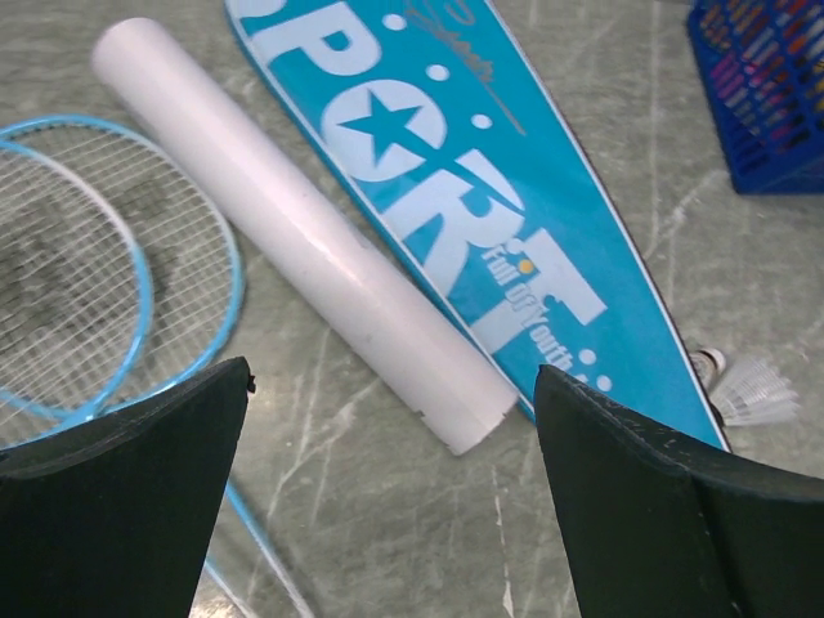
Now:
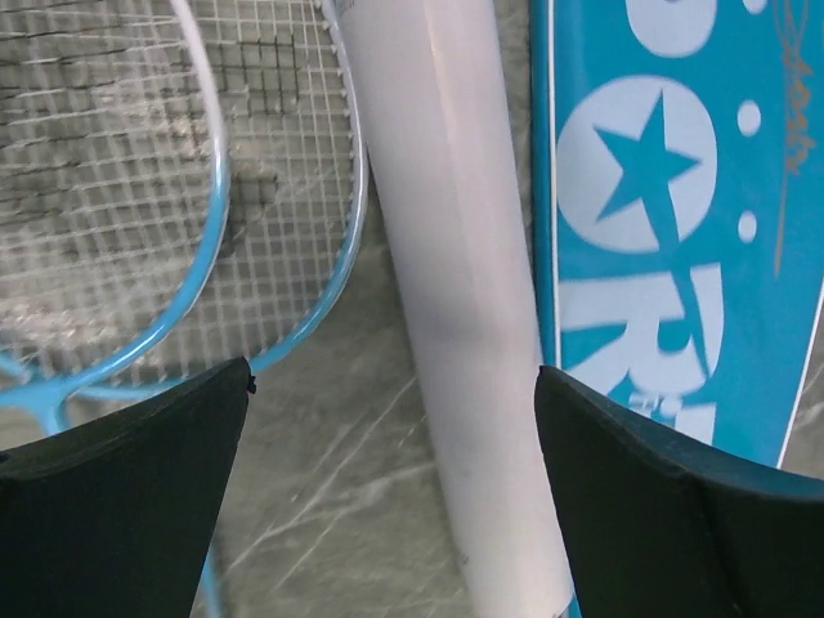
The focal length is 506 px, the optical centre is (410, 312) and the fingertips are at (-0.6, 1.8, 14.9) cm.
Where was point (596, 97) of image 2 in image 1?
[328, 111]
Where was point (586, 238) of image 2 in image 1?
[377, 180]
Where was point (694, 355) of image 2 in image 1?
[502, 206]
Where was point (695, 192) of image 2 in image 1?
[429, 122]
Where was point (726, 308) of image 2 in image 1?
[499, 168]
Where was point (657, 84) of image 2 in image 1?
[363, 87]
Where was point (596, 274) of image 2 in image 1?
[398, 196]
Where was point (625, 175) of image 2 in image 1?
[374, 136]
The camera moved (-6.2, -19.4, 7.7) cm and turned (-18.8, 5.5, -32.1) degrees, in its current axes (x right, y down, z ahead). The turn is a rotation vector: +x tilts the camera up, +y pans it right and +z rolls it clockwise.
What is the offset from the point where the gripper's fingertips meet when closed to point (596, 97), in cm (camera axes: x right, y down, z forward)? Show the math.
Same point in image 1: (328, 111)
Lens distortion: small
With the camera's turn undone = (328, 111) rotated by (18.8, -5.5, 32.1) degrees = (458, -147)
Shift in y = -147 − 97 = -244 px
Pixels from centre = -147 − 312 = -459 px
Depth = (focal length × move down − pixels from centre × move ahead) ÷ shift = (506 × (-19.4) − (-459) × 7.7) ÷ (-244) = (-9816.4 − (-3534.3)) ÷ (-244) = -6282.1 ÷ (-244) = 25.7 cm
Right of the camera ≈ 9.6 cm
Down from the camera ≈ -11.1 cm
From the fingertips = (right, down, depth) − fingertips = (9.6, -11.1, 25.7) − (-0.6, 1.8, 14.9) = (10.2, -12.9, 10.8) cm
Would closing now pinch that exact spot? no
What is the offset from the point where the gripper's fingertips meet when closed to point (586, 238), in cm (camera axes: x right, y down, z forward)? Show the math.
Same point in image 1: (377, 180)
Lens distortion: small
With the camera's turn undone = (377, 180) rotated by (18.8, -5.5, 32.1) degrees = (460, -25)
Shift in y = -25 − 238 = -263 px
Pixels from centre = -25 − 312 = -337 px
Depth = (focal length × move down − pixels from centre × move ahead) ÷ shift = (506 × (-19.4) − (-337) × 7.7) ÷ (-263) = (-9816.4 − (-2594.9)) ÷ (-263) = -7221.5 ÷ (-263) = 27.5 cm
Right of the camera = (x − centre x) × depth ÷ focal length = (586 − 410) × 27.5 ÷ 506 = 9.6 cm
Down from the camera = (y − centre y) × depth ÷ focal length = (238 − 312) × 27.5 ÷ 506 = -4.0 cm
From the fingertips = (right, down, depth) − fingertips = (9.6, -4.0, 27.5) − (-0.6, 1.8, 14.9) = (10.2, -5.8, 12.6) cm
Would closing now pinch that exact spot? no
